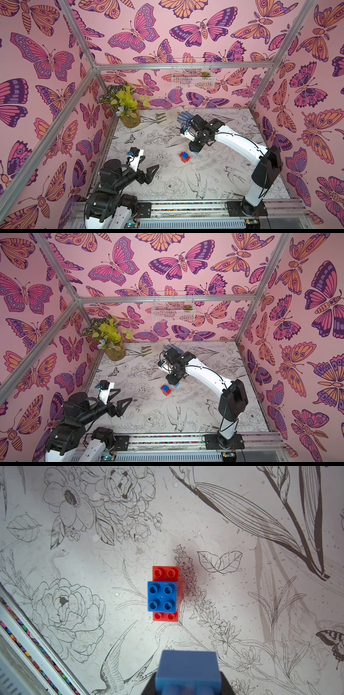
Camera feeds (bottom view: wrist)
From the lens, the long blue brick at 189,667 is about 3 inches away.
